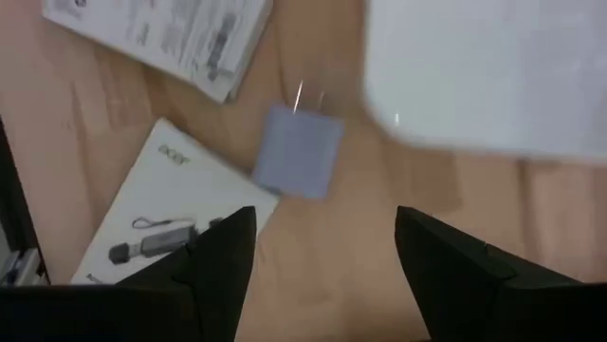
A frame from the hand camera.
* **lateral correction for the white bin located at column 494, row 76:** right
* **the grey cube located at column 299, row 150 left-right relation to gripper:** left
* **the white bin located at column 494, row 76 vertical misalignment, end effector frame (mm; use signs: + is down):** -45
